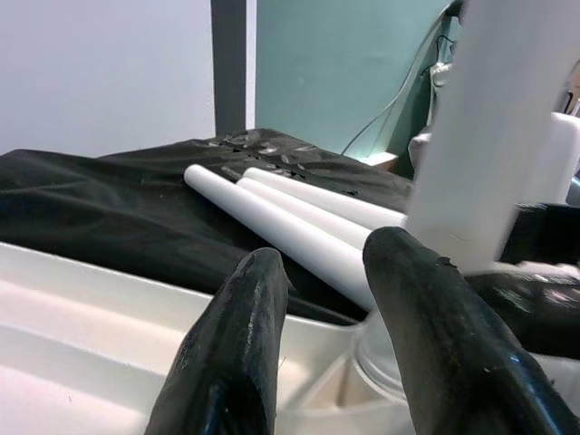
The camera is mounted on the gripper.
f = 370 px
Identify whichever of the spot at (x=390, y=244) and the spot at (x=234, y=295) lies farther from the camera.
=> the spot at (x=390, y=244)
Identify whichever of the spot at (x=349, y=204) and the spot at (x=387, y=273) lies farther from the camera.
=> the spot at (x=349, y=204)
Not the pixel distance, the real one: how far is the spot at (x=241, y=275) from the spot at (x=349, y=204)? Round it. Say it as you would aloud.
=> thirty-one centimetres
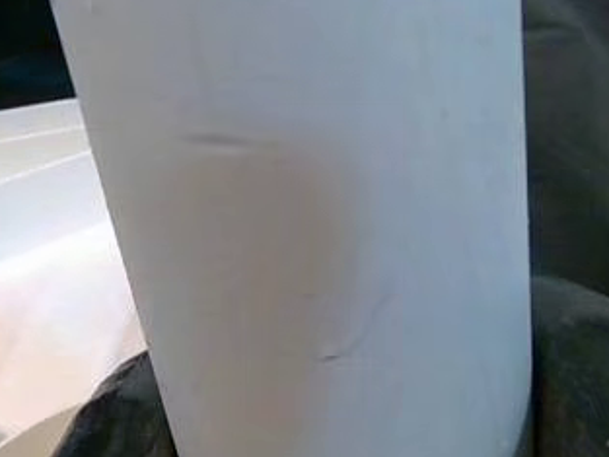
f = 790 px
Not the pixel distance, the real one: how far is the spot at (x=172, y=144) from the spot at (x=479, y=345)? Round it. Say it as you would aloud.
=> three centimetres
